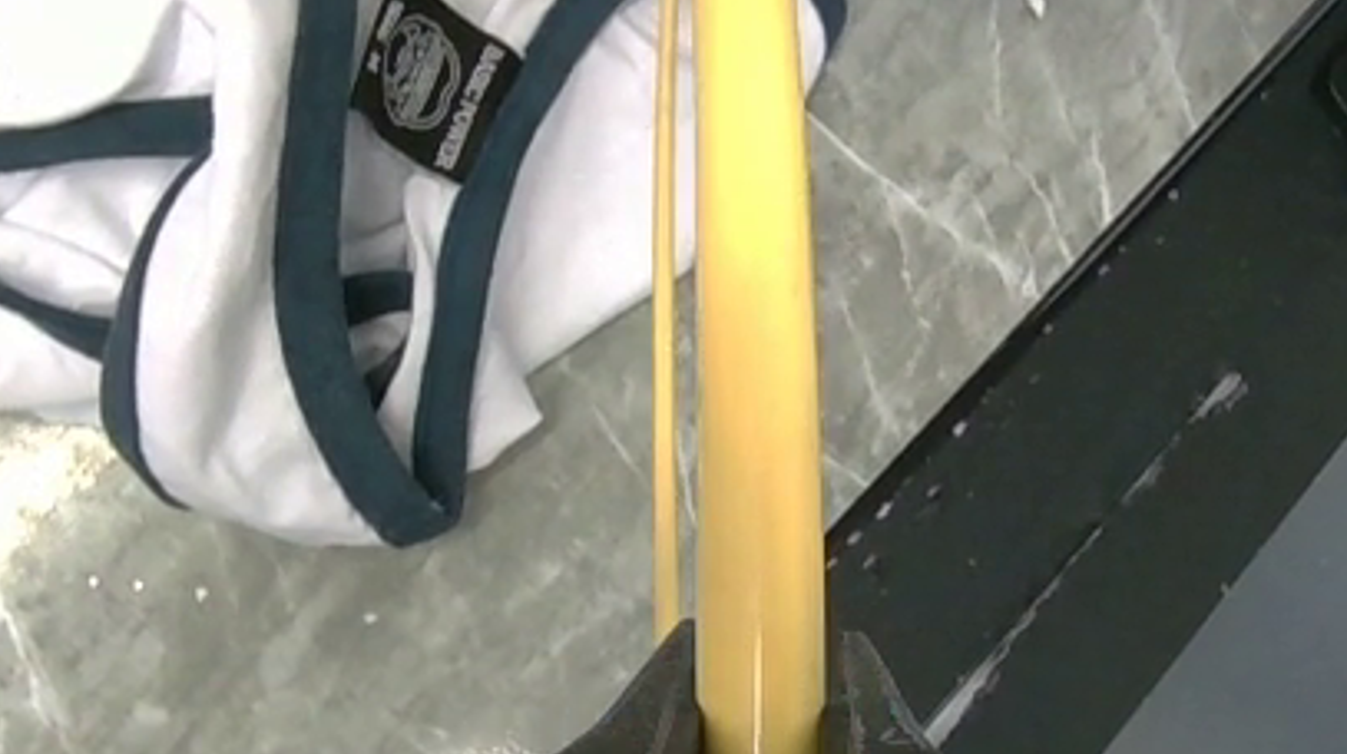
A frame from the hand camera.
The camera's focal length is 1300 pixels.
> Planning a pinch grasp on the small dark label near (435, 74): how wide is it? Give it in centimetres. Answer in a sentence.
I'd say 3.5 centimeters.
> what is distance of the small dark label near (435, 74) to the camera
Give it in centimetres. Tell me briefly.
Approximately 31.7 centimeters.
